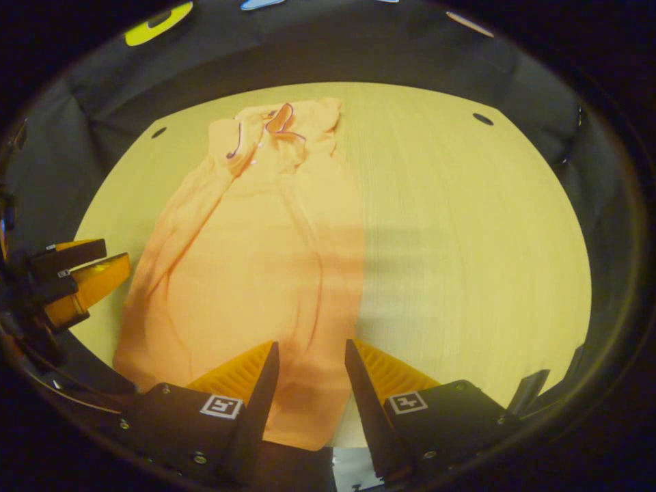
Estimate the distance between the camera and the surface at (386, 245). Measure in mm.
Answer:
211
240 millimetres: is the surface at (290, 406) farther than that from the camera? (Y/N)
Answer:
N
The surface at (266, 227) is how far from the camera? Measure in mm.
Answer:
224
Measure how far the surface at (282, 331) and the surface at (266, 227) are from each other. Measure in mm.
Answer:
120
